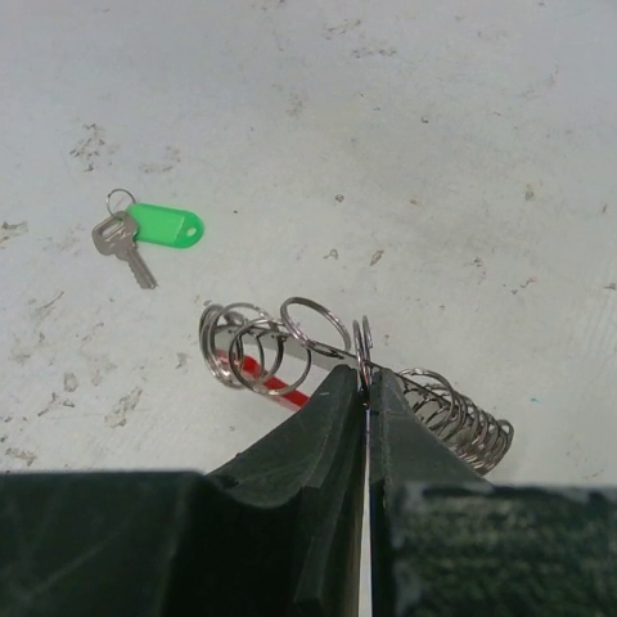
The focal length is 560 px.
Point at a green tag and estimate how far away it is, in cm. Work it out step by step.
Position in the image: (170, 228)
Edge pixels: (136, 221), (203, 233)
Size in pixels = √((203 - 136)² + (233 - 221)²) = 68 px
Actual size ≈ 3.9 cm
Distance = focal length · actual size / size in pixels = 560 · 3.9 / 68 = 32.1 cm
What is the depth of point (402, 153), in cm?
33.2
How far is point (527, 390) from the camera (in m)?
0.27
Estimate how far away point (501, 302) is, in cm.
28.9
